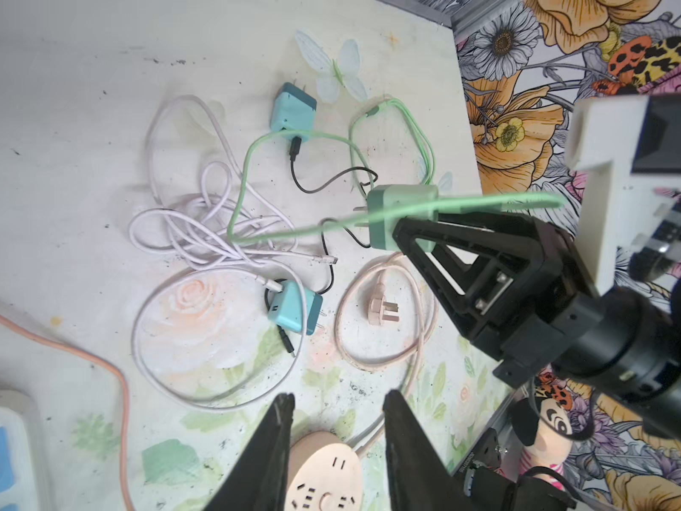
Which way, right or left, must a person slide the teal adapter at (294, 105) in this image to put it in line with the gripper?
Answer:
right
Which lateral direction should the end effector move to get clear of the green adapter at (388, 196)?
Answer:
left
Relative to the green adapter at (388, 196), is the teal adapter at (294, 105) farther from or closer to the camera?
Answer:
farther
